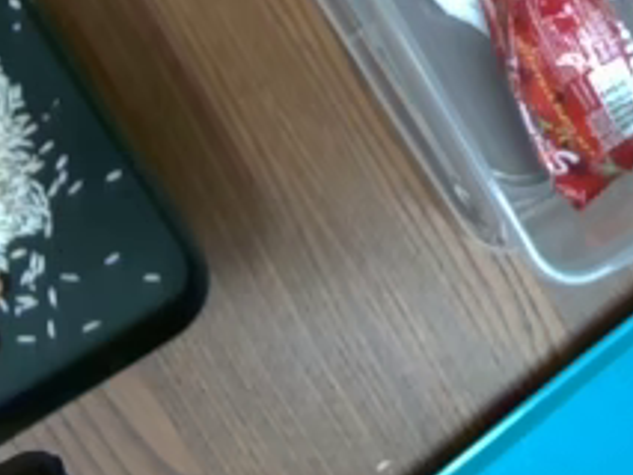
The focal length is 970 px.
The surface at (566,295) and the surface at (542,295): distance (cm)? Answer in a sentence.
The straight-line distance between the surface at (566,295) and the surface at (542,295) is 1.1 cm.
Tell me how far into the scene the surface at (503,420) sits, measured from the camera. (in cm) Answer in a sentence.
In camera coordinates, the surface at (503,420) has a depth of 42.5 cm.
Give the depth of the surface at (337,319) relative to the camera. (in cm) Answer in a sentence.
Seen from the camera, the surface at (337,319) lies at a depth of 42.5 cm.
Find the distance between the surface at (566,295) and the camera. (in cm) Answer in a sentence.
The picture puts the surface at (566,295) at a depth of 43.2 cm.
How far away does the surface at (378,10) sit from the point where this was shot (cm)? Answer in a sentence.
The z-distance from the camera to the surface at (378,10) is 36.8 cm.
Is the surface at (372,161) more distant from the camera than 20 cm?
Yes
